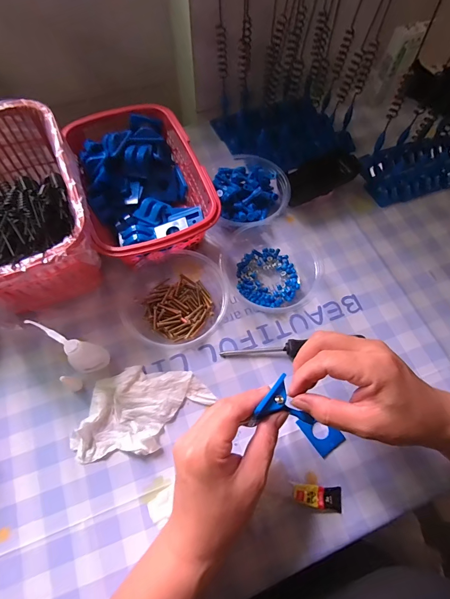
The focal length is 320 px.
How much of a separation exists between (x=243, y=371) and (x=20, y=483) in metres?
0.24

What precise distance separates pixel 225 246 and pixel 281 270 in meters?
0.08

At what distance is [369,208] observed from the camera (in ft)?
1.45

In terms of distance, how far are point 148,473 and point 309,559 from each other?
0.541ft

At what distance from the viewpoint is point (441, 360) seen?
1.174 feet

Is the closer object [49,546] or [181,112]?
[49,546]

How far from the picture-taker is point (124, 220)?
40.0 centimetres

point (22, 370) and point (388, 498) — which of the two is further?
point (22, 370)

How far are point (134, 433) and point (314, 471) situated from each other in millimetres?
182

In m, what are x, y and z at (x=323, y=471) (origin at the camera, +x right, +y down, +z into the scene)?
(0.097, 0.170, 0.311)

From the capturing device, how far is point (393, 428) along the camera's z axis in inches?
9.01

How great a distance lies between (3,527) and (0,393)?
0.403 ft

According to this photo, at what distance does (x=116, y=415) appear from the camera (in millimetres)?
325

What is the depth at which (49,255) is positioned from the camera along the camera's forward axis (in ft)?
0.91

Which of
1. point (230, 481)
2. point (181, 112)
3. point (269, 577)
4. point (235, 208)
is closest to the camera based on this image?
point (230, 481)

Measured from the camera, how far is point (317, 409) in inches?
9.61

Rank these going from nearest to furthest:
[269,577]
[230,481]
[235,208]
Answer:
[230,481] < [269,577] < [235,208]

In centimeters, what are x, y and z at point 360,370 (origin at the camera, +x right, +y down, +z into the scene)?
(9.9, 5.2, 22.9)

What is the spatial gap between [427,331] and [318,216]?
199 millimetres

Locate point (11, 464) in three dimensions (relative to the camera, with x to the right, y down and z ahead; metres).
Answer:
(-0.207, 0.161, 0.306)

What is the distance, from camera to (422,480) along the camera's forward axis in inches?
12.29

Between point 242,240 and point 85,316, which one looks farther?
point 242,240

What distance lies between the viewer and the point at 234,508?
0.23 m
